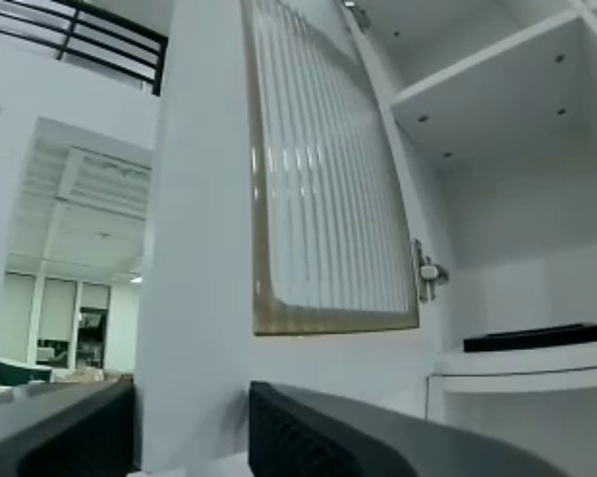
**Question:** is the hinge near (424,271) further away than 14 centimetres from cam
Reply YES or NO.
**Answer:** YES

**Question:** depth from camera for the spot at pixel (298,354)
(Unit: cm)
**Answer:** 13.4

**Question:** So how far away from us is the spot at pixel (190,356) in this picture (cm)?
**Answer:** 9.4

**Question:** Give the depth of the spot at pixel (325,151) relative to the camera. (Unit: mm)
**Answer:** 184

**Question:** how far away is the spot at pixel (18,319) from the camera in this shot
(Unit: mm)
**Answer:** 3651

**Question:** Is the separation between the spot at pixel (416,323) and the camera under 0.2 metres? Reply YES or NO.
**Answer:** NO

